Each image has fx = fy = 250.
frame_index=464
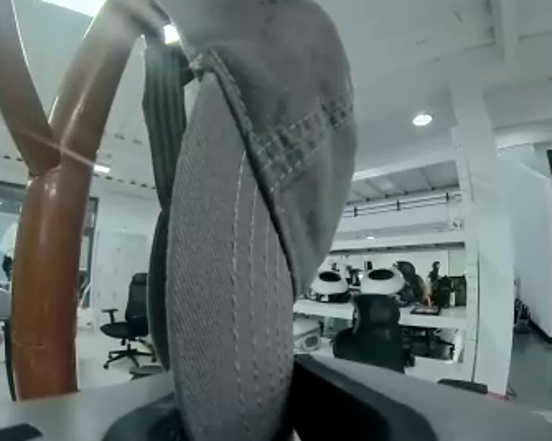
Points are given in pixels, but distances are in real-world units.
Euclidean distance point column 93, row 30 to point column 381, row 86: 2530 mm
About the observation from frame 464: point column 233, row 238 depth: 77 mm
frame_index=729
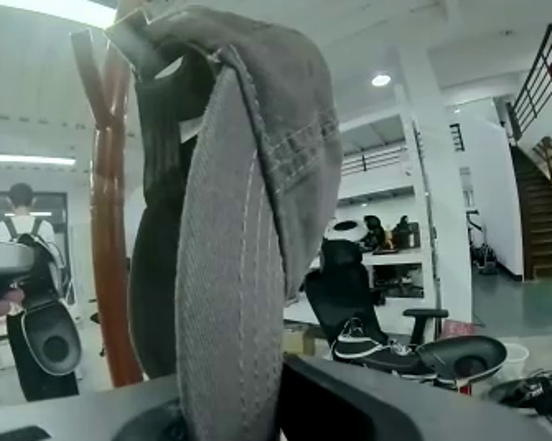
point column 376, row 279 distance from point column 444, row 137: 2347 mm
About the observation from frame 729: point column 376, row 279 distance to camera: 3360 mm
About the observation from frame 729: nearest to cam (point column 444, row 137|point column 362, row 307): point column 362, row 307
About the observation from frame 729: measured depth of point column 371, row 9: 1622 mm
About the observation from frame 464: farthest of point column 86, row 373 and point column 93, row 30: point column 86, row 373
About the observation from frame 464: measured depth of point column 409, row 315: 1181 mm
